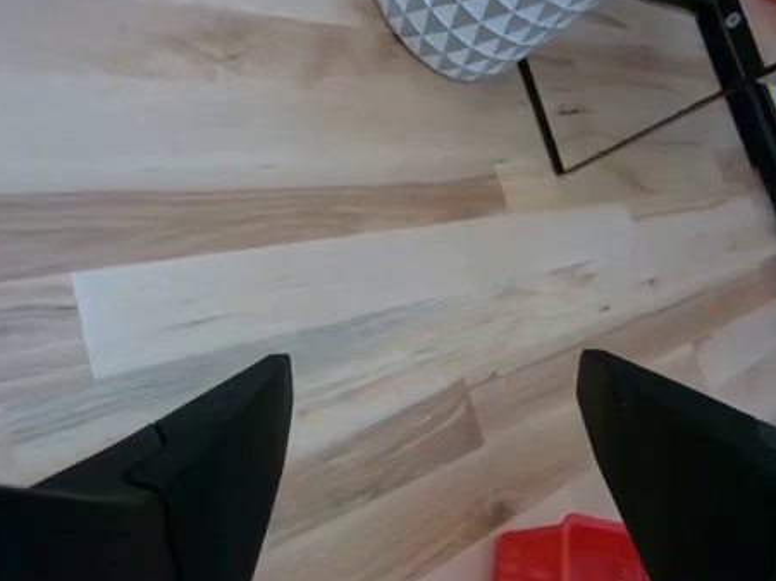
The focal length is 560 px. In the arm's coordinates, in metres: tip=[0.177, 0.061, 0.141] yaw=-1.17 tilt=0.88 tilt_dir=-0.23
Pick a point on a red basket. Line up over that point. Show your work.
Red basket: pixel (560, 559)
Spot straight below the gripper: (191, 423)
Error right in the image ≈ 0.157 m
Error up in the image ≈ -0.058 m
Image right, in the arm's axes = (cos(yaw), sin(yaw)) = (cos(-1.17), sin(-1.17)) = (0.390, -0.921)
Image up, in the arm's axes = (-sin(yaw), cos(yaw)) = (0.921, 0.390)
Move = error right * image right + error up * image up = 0.157 * (0.390, -0.921) + (-0.058) * (0.921, 0.390) = (0.008, -0.167) m
Goal = tip + move = (0.177, 0.061) + (0.008, -0.167) = (0.185, -0.106) m
Distance to move = sqrt(0.008^2 + (-0.167)^2) = 0.167 m
Lined up to begin with (within 0.02 m)? 0.167 >= 0.02, so no
